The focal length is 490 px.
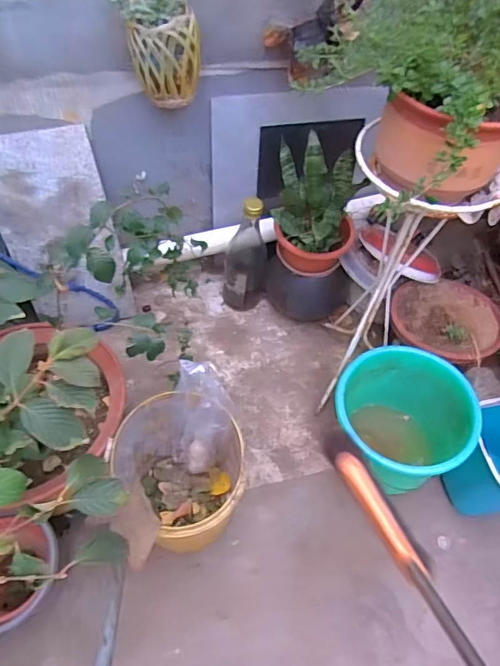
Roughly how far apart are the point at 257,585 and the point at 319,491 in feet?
0.892

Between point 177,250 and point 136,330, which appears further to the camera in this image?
point 177,250

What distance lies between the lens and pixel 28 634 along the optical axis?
3.628 feet

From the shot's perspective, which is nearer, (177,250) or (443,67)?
(443,67)

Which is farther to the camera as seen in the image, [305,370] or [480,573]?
[305,370]

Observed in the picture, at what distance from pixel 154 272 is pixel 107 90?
62.2 centimetres

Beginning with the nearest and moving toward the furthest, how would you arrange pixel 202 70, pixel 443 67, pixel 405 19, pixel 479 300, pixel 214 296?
1. pixel 443 67
2. pixel 405 19
3. pixel 202 70
4. pixel 479 300
5. pixel 214 296

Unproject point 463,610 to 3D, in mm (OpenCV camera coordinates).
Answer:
(477, 621, 1088)

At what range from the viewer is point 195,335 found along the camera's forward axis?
60.92 inches

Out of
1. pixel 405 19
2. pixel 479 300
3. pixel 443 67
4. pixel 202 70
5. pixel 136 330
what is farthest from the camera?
pixel 479 300

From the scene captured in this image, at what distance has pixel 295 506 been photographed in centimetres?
125.9

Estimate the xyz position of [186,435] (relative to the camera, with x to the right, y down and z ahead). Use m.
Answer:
(-0.150, 0.243, 1.153)

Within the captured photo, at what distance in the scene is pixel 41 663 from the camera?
1.101 m

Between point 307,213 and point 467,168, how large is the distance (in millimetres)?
555

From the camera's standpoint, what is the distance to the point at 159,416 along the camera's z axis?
114.4cm

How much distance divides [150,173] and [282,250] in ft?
1.403

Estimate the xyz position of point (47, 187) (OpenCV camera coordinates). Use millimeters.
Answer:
(-528, -380, 1268)

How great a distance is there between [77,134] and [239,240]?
0.500 m

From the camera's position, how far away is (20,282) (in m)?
0.843

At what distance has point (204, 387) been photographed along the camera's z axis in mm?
1054

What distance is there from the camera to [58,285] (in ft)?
2.921

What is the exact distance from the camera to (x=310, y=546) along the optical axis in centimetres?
121.8

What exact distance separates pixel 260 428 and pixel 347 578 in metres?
0.437
